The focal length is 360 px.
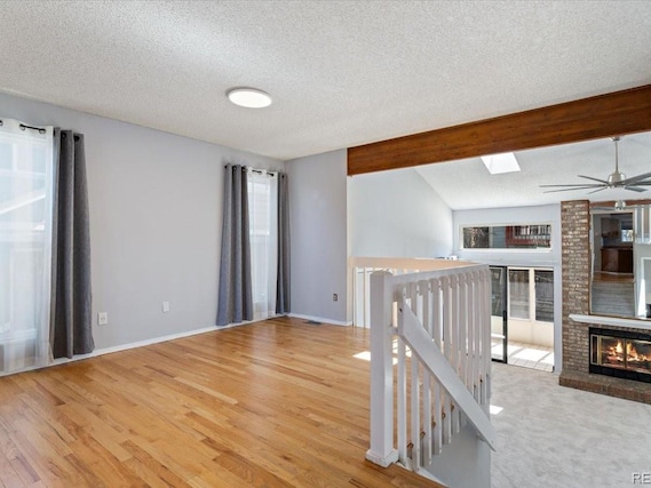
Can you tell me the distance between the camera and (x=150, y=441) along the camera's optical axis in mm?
2006

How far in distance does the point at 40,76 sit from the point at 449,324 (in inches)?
140

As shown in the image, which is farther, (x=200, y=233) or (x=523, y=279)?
(x=523, y=279)

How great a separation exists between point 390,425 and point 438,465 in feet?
2.64

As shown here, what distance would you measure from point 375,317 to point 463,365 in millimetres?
1190

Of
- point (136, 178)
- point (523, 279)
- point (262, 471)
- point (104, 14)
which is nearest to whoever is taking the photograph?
point (262, 471)

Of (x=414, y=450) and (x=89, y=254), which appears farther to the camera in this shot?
(x=89, y=254)

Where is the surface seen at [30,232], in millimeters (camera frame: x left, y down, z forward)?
(2498, -98, 3141)

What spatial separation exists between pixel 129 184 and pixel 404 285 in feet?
10.6

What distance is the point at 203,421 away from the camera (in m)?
2.22

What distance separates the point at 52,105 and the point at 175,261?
1843 mm

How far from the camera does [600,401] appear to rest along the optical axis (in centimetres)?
498

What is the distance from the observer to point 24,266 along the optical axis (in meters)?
3.12

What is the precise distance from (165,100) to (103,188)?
1.11 m

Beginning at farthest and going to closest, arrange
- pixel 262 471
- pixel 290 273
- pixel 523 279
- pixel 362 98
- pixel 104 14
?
pixel 523 279, pixel 290 273, pixel 362 98, pixel 104 14, pixel 262 471

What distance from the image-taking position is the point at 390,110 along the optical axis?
3.46 meters

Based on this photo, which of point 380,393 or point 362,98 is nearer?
point 380,393

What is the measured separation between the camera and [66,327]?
130 inches

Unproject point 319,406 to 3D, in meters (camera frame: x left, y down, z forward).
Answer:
(0.03, 1.09, 2.41)

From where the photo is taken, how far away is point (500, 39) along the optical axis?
2.25 metres

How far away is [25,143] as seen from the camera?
10.3 feet

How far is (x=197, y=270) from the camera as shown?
14.4ft

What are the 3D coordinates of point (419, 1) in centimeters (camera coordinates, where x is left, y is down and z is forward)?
(-51, -133, 193)
